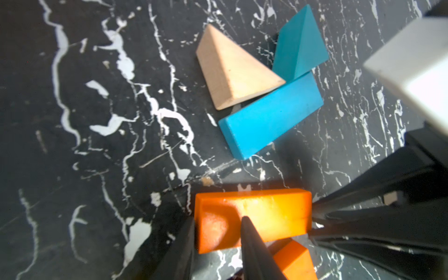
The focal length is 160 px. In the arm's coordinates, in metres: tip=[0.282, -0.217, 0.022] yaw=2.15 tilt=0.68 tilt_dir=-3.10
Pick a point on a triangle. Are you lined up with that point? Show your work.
Triangle: at (232, 72)
Where the gripper would land, going straight down: (219, 225)
Error right in the image ≈ 0.000 m
Error up in the image ≈ 0.081 m
Image right, in the arm's axes = (cos(yaw), sin(yaw)) = (cos(2.15), sin(2.15)) = (-0.547, 0.837)
Image up, in the arm's axes = (-sin(yaw), cos(yaw)) = (-0.837, -0.547)
Move = error right × image right + error up × image up = 0.000 × (-0.547, 0.837) + 0.081 × (-0.837, -0.547) = (-0.068, -0.044) m
New position = tip + move = (0.282, -0.217) + (-0.068, -0.044) = (0.214, -0.261) m
Length of the move = √((-0.068)² + (-0.044)²) = 0.081 m
Lined up (within 0.02 m)? 0.081 ≥ 0.02, so no
